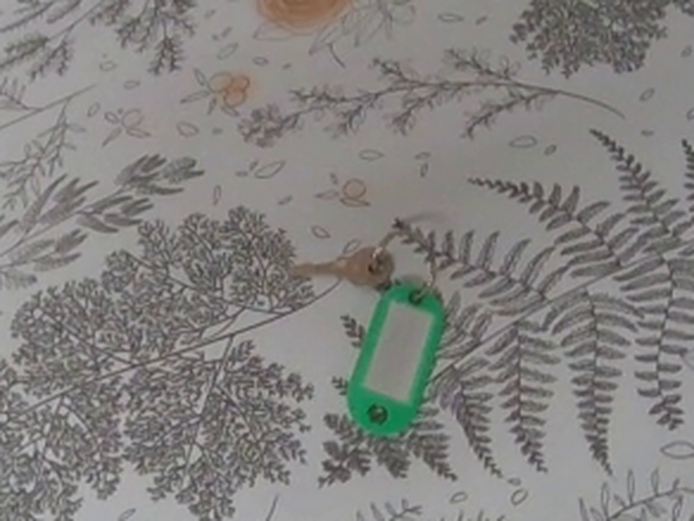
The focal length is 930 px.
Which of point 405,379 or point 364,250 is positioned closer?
point 405,379

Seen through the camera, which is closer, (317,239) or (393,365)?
(393,365)

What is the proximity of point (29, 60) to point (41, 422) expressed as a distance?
155 mm

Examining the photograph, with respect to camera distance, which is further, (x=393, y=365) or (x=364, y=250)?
(x=364, y=250)

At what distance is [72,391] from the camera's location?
0.31m

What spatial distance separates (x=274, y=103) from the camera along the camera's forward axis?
34.4 centimetres

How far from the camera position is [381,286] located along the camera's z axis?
0.31 meters

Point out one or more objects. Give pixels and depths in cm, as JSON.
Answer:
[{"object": "green-tagged key", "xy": [390, 350], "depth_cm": 29.5}]

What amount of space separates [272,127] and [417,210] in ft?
0.21

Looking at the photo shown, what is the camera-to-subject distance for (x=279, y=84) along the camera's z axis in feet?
1.14

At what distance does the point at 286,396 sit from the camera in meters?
0.30

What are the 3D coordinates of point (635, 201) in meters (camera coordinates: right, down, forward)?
(0.091, -0.019, 0.307)

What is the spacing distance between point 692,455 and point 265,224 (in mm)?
151

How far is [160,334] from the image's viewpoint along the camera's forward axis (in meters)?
0.31

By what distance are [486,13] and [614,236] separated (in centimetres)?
9.9

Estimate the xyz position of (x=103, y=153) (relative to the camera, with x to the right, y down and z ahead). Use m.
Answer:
(-0.093, -0.041, 0.347)

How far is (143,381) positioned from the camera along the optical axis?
1.008 feet

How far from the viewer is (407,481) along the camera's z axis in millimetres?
283
